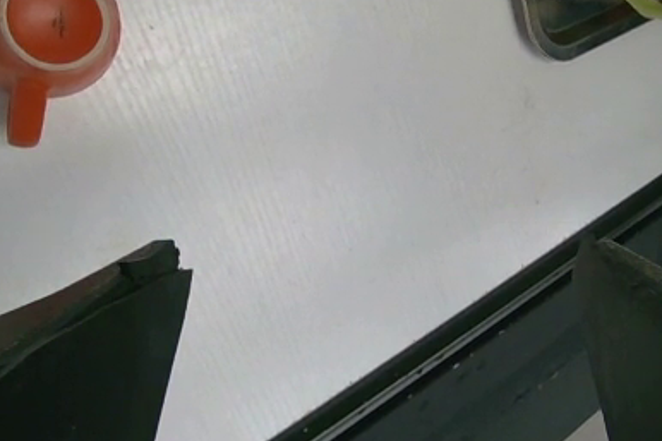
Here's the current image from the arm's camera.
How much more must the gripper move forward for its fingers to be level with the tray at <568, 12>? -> 0.305 m
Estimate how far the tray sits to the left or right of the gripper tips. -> 0.127 m to the right
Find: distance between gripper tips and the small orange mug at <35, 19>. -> 0.175 m
